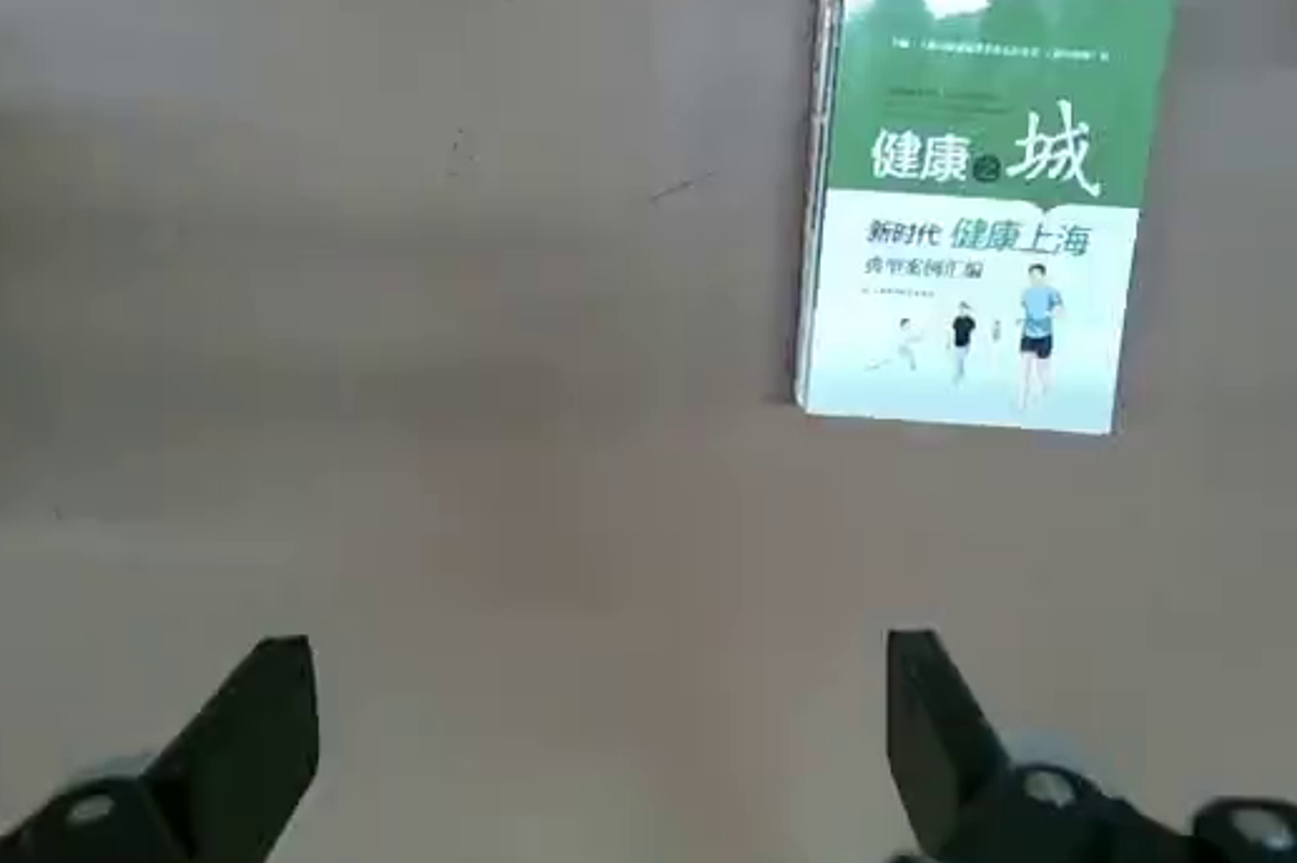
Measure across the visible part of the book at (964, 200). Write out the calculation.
Real span ≈ 18.0 cm
Opposite edges: (807, 190), (1138, 212)
Span in the image = √((1138 − 807)² + (212 − 190)²) = 332 px
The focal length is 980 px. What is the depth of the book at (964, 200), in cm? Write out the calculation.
Distance from the camera = focal length × real span / span in the image = 980 × 18.0 / 332 = 53.1 cm
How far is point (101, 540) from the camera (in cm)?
60.3
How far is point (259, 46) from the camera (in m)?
0.549
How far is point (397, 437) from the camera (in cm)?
59.1
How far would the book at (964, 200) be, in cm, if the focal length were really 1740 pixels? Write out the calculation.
Distance from the camera = focal length × real span / span in the image = 1740 × 18.0 / 332 = 94.3 cm
